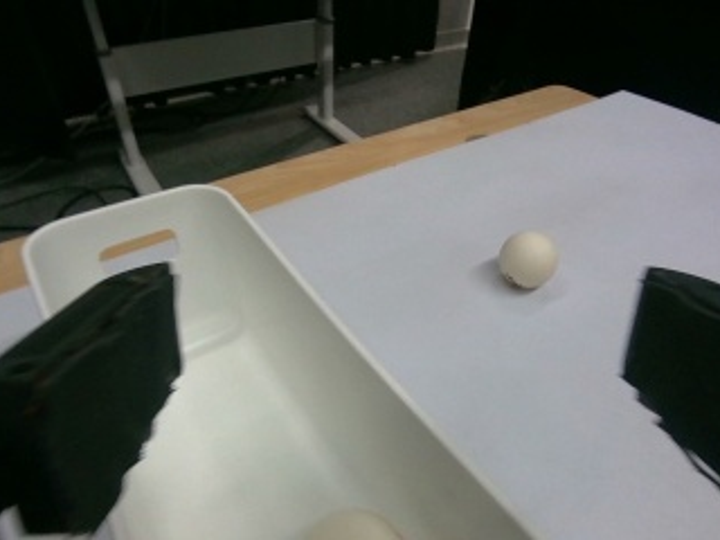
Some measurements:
[request] ok so the bin at x=253, y=241 and the spot at pixel x=509, y=264, which one is further away from the camera in this shot
[reply] spot at pixel x=509, y=264
[request] Please tell me the depth of the spot at pixel x=478, y=291 as seen from the camera. Report lengths in centimetres.
[reply] 34.7
[request] For this image, determine the depth of the spot at pixel x=646, y=354. Report lengths in centimetres.
[reply] 8.3
[request] How far is the bin at x=253, y=241 away from the spot at pixel x=430, y=52 in centimetres?
[reply] 287.3
[request] What distance is the spot at pixel x=379, y=43 from the camera at in centimetres?
[reply] 254.8
[request] Estimate the camera's range to the spot at pixel x=354, y=453. Report lengths in centimetres.
[reply] 22.0
[request] Depth to the spot at pixel x=430, y=52, please. Report lengths in centimetres.
[reply] 279.8
